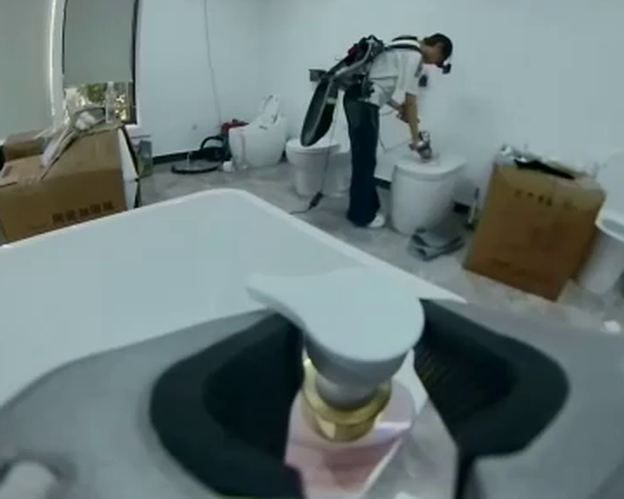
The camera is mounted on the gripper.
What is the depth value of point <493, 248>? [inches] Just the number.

47.7

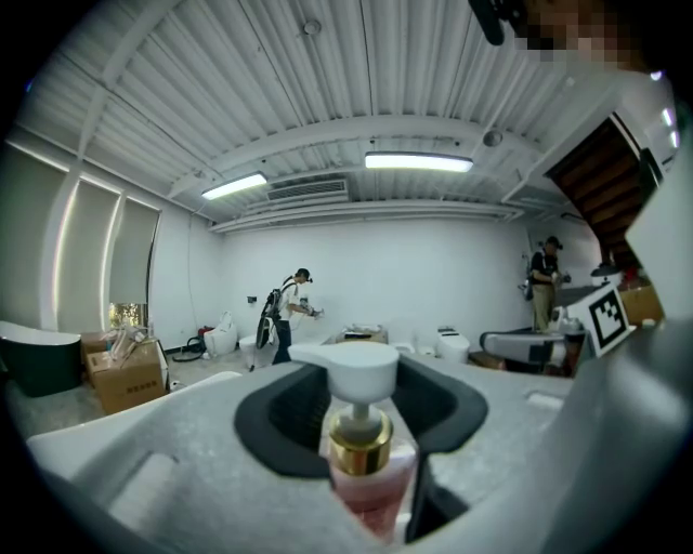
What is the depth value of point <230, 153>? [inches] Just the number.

56.7

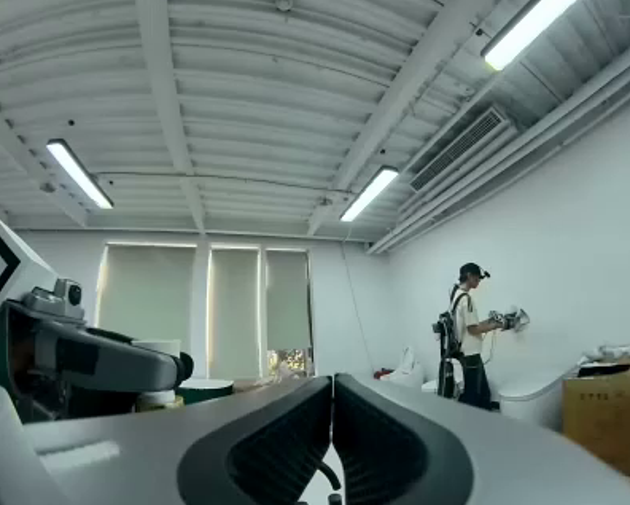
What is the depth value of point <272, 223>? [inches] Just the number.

147.5

